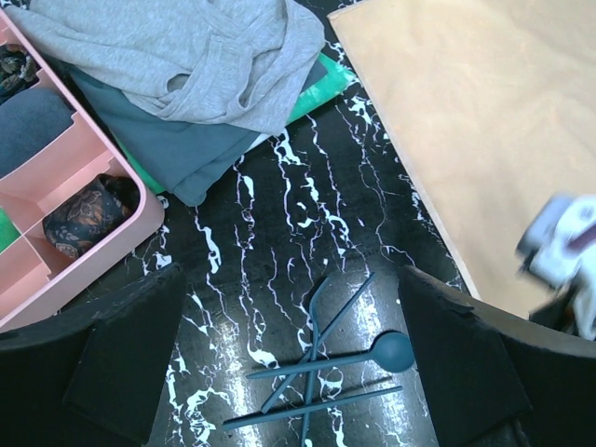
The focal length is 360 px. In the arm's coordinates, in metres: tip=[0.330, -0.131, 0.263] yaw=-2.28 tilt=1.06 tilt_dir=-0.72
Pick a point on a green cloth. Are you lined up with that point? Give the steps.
Green cloth: at (338, 78)
Where the gripper would land if it went straight down: (293, 288)
Error right in the picture ≈ 0.047 m
Error up in the picture ≈ 0.233 m
Picture right, in the arm's axes = (cos(yaw), sin(yaw)) = (cos(-2.28), sin(-2.28)) = (-0.651, -0.759)
Picture up, in the arm's axes = (-sin(yaw), cos(yaw)) = (0.759, -0.651)
Move = error right * picture right + error up * picture up = 0.047 * (-0.651, -0.759) + 0.233 * (0.759, -0.651) = (0.146, -0.187) m
New position = tip + move = (0.330, -0.131) + (0.146, -0.187) = (0.476, -0.318) m
Distance to move = sqrt(0.146^2 + (-0.187)^2) = 0.237 m
Lined up (within 0.02 m)? 0.237 >= 0.02, so no
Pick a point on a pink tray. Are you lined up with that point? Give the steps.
Pink tray: at (59, 174)
Where the gripper would land if it went straight down: (293, 288)
Error right in the picture ≈ -0.258 m
Error up in the picture ≈ 0.119 m
Picture right, in the arm's axes = (cos(yaw), sin(yaw)) = (cos(-2.28), sin(-2.28)) = (-0.651, -0.759)
Picture up, in the arm's axes = (-sin(yaw), cos(yaw)) = (0.759, -0.651)
Move = error right * picture right + error up * picture up = -0.258 * (-0.651, -0.759) + 0.119 * (0.759, -0.651) = (0.258, 0.118) m
New position = tip + move = (0.330, -0.131) + (0.258, 0.118) = (0.588, -0.013) m
Distance to move = sqrt(0.258^2 + 0.118^2) = 0.284 m
Lined up (within 0.02 m)? 0.284 >= 0.02, so no
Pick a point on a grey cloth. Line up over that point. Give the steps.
Grey cloth: at (197, 60)
Where the gripper would land if it went straight down: (293, 288)
Error right in the picture ≈ -0.105 m
Error up in the picture ≈ 0.234 m
Picture right, in the arm's axes = (cos(yaw), sin(yaw)) = (cos(-2.28), sin(-2.28)) = (-0.651, -0.759)
Picture up, in the arm's axes = (-sin(yaw), cos(yaw)) = (0.759, -0.651)
Move = error right * picture right + error up * picture up = -0.105 * (-0.651, -0.759) + 0.234 * (0.759, -0.651) = (0.246, -0.073) m
New position = tip + move = (0.330, -0.131) + (0.246, -0.073) = (0.576, -0.204) m
Distance to move = sqrt(0.246^2 + (-0.073)^2) = 0.257 m
Lined up to begin with (within 0.02 m)? 0.257 >= 0.02, so no
